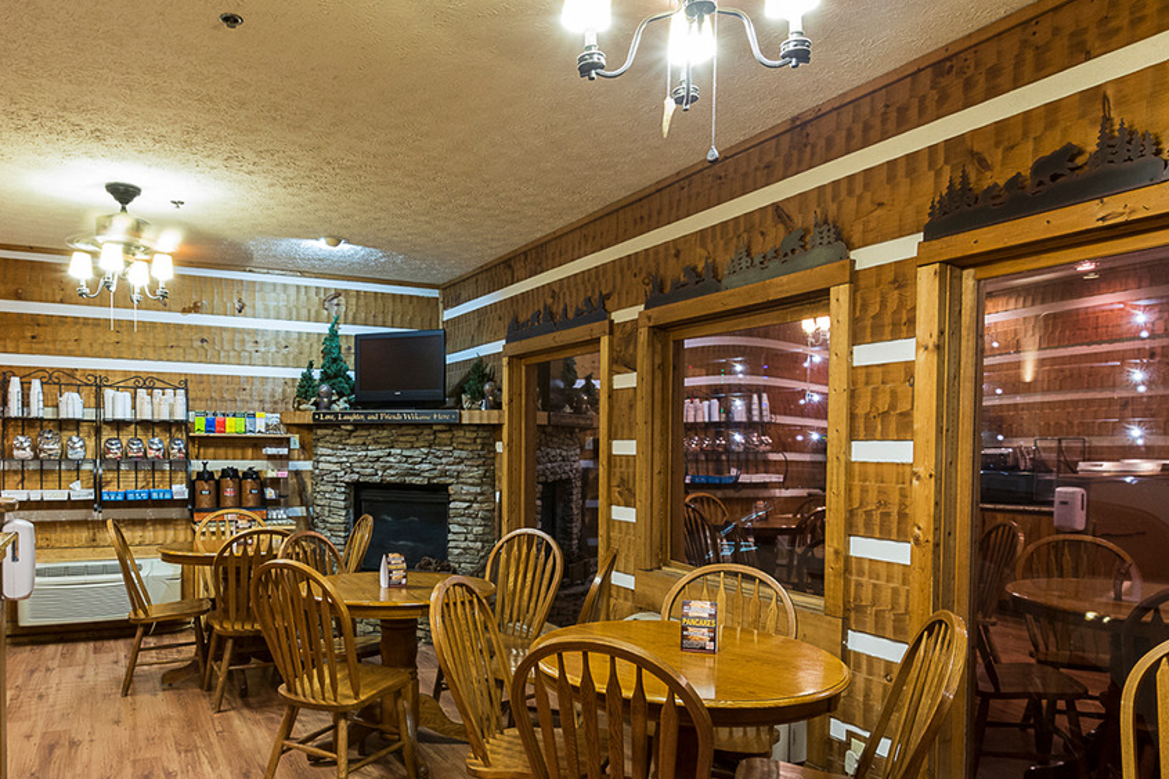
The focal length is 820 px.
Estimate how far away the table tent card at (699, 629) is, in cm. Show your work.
Opposite edges: (698, 600), (698, 652)
True size ≈ 16.1 cm
Size in the image = 652 - 600 = 52 px
Distance from the camera = focal length * true size / size in the image = 820 * 16.1 / 52 = 253.9 cm
